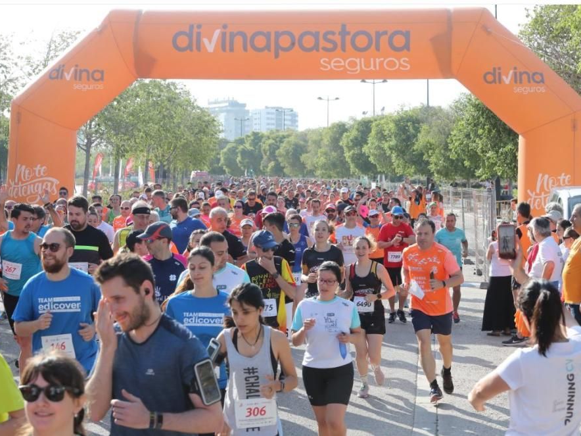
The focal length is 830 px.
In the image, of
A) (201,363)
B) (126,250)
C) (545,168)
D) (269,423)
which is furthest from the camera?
(545,168)

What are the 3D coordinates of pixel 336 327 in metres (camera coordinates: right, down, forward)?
(0.35, 0.84, 6.37)

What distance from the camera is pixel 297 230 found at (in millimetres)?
11565

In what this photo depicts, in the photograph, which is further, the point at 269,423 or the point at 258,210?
the point at 258,210

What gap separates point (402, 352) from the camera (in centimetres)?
1085

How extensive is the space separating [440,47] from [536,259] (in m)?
4.90

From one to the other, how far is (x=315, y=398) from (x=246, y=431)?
4.16ft

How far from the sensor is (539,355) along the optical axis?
3902 millimetres

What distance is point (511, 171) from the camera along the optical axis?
31621 mm

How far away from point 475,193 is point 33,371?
731 inches

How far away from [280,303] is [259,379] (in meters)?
3.06

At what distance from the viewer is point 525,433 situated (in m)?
3.99

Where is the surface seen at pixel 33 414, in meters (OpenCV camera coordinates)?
(-0.96, 0.73, 3.08)

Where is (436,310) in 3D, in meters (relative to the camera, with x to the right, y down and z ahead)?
(1.47, 0.93, 8.45)

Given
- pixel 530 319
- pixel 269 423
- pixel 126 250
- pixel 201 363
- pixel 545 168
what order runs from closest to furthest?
pixel 201 363
pixel 530 319
pixel 269 423
pixel 126 250
pixel 545 168

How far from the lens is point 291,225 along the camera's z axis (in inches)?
451

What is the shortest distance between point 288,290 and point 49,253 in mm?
2741

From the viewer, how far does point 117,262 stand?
3.50m

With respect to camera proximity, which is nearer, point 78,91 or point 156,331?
point 156,331

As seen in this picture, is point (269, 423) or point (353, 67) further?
point (353, 67)

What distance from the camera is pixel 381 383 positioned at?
28.4ft

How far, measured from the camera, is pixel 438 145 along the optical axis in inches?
2146

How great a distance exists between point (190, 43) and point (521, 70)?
5.22 m
